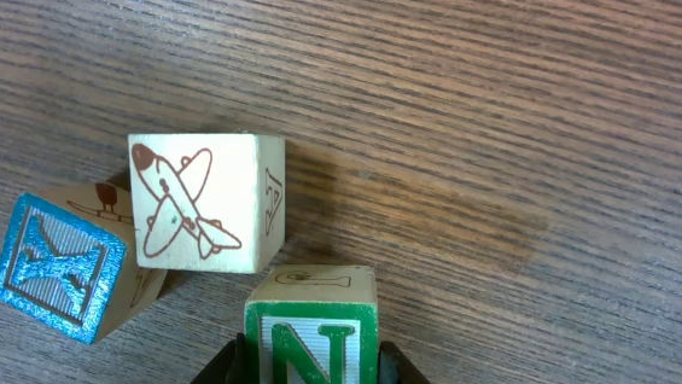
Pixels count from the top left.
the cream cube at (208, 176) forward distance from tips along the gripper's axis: 0.7 cm
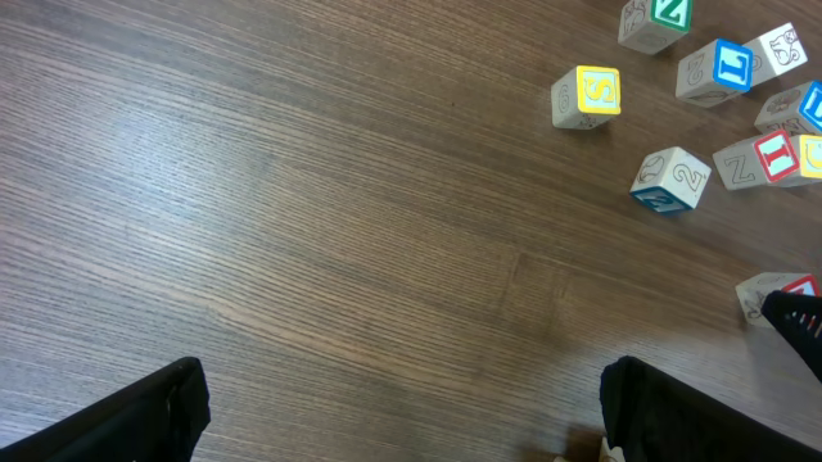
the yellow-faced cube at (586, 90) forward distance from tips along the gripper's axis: 19.4 cm
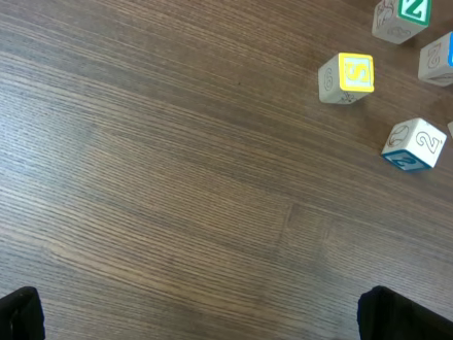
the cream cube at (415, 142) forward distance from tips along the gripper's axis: 17.8 cm
